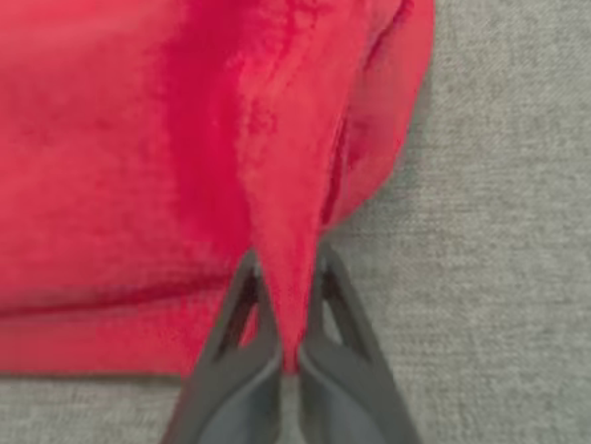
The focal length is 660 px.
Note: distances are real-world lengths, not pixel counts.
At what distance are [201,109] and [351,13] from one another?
0.117 ft

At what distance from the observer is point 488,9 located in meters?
0.158

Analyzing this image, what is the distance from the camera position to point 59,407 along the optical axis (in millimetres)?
123

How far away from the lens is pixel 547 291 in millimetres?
120

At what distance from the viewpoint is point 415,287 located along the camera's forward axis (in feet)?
0.406

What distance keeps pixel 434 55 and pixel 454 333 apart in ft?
0.222

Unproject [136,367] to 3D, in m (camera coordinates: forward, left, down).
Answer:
(0.122, 0.029, 0.027)

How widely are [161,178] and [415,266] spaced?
0.170ft

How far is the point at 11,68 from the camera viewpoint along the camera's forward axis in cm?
14.4

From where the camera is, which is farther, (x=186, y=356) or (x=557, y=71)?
(x=557, y=71)

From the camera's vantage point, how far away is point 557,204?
0.128 m

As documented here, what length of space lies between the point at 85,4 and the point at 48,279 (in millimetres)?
84

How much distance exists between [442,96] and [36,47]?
0.301ft

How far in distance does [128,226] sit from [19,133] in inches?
1.48

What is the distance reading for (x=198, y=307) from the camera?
12.3cm

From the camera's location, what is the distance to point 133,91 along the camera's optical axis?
0.133m

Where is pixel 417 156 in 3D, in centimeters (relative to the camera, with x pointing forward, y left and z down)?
(13.9, -2.6, -1.4)

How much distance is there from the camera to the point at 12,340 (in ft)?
0.420

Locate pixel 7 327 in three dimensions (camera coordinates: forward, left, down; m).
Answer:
(0.129, 0.057, 0.021)

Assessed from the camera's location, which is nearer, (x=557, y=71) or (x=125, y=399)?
(x=125, y=399)
